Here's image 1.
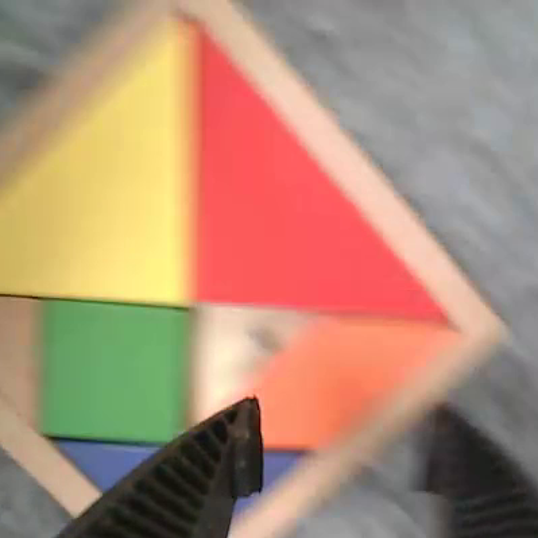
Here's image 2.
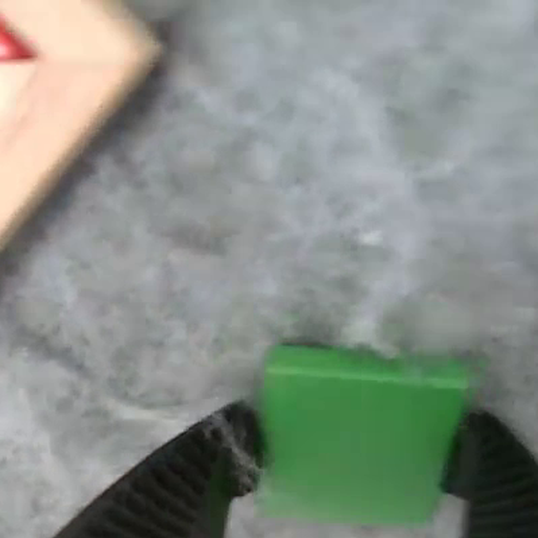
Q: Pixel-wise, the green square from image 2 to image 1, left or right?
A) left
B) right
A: A
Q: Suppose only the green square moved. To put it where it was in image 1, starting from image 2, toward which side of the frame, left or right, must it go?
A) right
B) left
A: B
